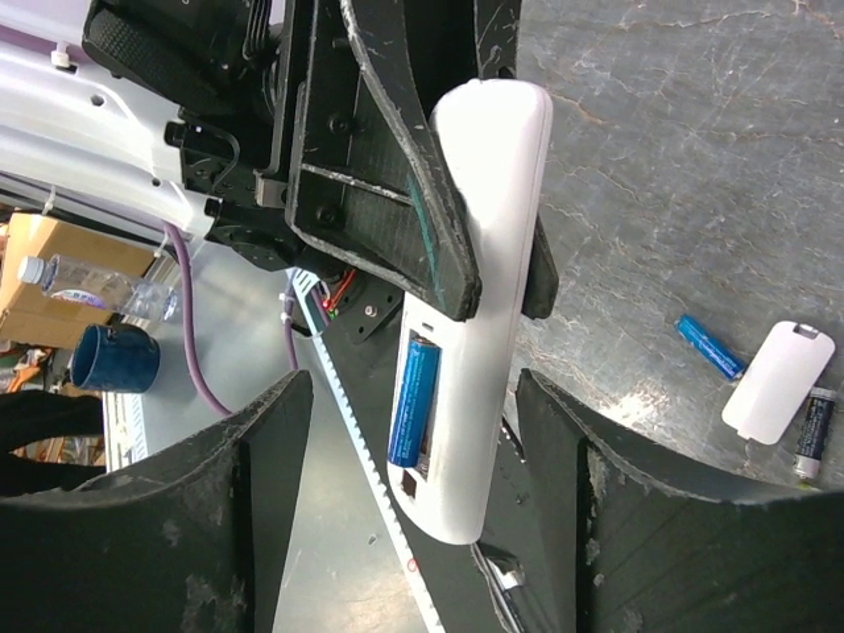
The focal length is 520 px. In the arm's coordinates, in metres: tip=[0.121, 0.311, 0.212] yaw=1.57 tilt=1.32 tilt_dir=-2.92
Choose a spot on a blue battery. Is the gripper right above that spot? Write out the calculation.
Blue battery: pixel (423, 355)
Spot straight below the gripper: (435, 386)
Gap right in the image ≈ -0.001 m
Gap up in the image ≈ 0.009 m
Image right, in the arm's axes = (cos(yaw), sin(yaw)) = (cos(1.57), sin(1.57)) = (0.001, 1.000)
Image up, in the arm's axes = (-sin(yaw), cos(yaw)) = (-1.000, 0.001)
Move = gap right × image right + gap up × image up = -0.001 × (0.001, 1.000) + 0.009 × (-1.000, 0.001) = (-0.009, -0.001) m
Goal = tip + move = (0.121, 0.311) + (-0.009, -0.001) = (0.112, 0.310) m
Distance to move = √((-0.009)² + (-0.001)²) = 0.009 m
Lined up (within 0.02 m)? 0.009 < 0.02, so yes
